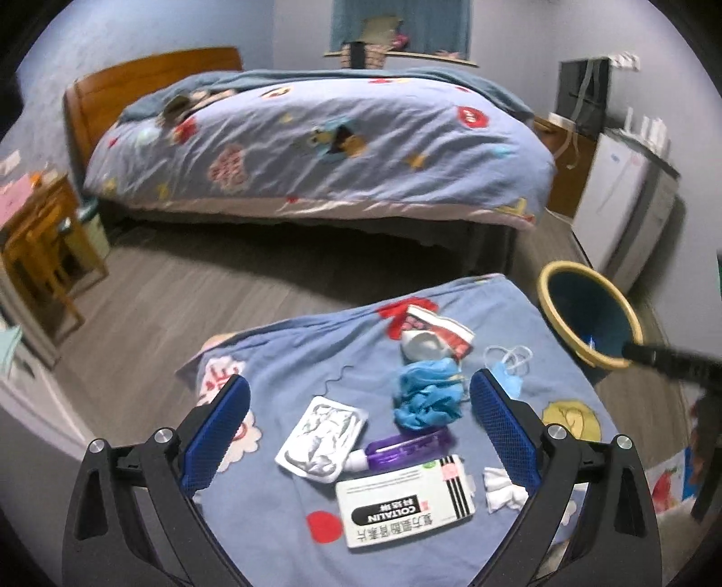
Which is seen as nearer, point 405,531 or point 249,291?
point 405,531

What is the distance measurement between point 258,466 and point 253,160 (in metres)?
0.71

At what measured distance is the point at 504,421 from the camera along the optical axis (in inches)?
3.06

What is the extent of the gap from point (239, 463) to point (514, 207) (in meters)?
0.56

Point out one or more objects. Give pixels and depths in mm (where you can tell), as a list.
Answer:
- wooden chair (41, 244)
- wooden headboard (149, 77)
- bed (316, 136): 584 mm

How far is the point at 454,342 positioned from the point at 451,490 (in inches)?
7.38

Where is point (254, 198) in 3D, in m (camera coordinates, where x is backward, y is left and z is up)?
(-0.696, 0.296, 0.275)

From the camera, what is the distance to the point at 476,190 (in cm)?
46.5

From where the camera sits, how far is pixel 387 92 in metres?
0.53

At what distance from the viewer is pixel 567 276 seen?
46.5 cm

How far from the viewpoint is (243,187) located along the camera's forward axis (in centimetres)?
68.7

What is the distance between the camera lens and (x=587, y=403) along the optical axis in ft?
0.90

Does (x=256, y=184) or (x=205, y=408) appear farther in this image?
(x=256, y=184)

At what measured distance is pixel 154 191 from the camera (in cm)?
79.3

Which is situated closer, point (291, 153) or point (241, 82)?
point (291, 153)

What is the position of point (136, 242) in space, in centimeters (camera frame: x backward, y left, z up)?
(-98.7, 107.8, 26.8)

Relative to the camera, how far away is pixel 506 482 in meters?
0.22

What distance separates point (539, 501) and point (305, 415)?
27.9 centimetres
